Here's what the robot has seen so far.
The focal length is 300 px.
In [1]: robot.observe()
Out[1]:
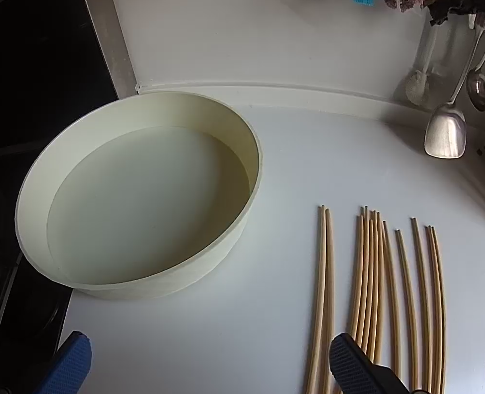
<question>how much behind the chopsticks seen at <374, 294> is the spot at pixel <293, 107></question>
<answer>~208 mm.</answer>
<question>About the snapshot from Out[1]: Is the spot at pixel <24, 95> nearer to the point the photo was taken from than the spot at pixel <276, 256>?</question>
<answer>No.</answer>
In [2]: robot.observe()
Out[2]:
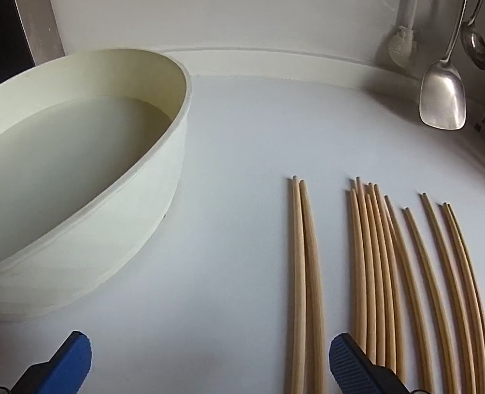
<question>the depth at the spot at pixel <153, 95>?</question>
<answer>~274 mm.</answer>
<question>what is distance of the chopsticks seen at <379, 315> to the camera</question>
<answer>~168 mm.</answer>
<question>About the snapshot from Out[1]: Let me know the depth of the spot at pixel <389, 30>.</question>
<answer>~371 mm.</answer>
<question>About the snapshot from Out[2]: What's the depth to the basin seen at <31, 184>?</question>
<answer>~203 mm.</answer>
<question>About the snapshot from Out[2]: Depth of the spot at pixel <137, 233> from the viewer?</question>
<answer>~164 mm.</answer>
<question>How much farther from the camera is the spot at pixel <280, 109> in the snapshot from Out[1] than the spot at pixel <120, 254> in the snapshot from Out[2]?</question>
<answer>335 mm.</answer>
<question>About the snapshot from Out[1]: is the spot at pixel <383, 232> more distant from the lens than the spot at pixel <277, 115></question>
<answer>No.</answer>
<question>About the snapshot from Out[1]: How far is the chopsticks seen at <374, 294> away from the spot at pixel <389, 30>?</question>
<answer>~387 mm.</answer>
